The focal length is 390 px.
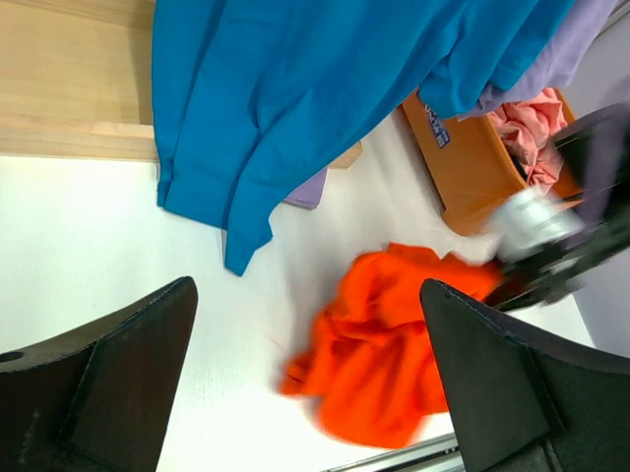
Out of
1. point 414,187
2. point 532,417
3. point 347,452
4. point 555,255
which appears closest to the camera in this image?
point 532,417

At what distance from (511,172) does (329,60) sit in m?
0.309

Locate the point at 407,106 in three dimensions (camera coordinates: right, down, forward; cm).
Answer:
(17.2, -25.3, 72.6)

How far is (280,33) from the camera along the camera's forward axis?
0.425 metres

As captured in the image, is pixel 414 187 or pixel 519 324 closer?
pixel 519 324

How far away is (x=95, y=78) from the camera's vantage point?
19.24 inches

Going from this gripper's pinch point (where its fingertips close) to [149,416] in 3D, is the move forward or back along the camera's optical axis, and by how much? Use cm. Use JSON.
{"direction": "back", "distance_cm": 4.3}

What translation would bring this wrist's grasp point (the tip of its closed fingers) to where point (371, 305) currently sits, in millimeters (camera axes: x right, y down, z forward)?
(59, 49, 250)

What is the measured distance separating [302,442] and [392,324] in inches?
6.92

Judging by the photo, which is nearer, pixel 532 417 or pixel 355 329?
pixel 532 417

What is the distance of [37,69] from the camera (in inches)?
18.10

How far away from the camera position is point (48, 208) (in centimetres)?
41.0

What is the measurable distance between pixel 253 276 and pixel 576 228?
0.343 meters

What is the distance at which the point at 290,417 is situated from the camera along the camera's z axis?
437 millimetres

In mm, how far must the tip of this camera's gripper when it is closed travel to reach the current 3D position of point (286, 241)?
379

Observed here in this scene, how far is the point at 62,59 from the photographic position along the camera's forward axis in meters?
0.478

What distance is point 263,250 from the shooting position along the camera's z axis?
50.4cm

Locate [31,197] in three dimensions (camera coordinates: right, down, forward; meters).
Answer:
(-0.306, -0.046, 0.407)

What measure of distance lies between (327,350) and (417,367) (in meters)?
0.099

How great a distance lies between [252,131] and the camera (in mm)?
475

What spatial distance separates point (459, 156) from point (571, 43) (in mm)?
266

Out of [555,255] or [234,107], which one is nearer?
[555,255]

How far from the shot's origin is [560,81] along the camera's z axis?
40.8cm

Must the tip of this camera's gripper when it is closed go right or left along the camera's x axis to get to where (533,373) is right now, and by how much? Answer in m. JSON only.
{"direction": "right", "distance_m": 0.046}

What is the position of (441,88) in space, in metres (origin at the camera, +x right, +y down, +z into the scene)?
(0.125, -0.151, 0.383)

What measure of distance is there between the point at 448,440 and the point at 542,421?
52.2 centimetres

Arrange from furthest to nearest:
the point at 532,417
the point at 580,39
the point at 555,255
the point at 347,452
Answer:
the point at 347,452 > the point at 580,39 > the point at 555,255 > the point at 532,417
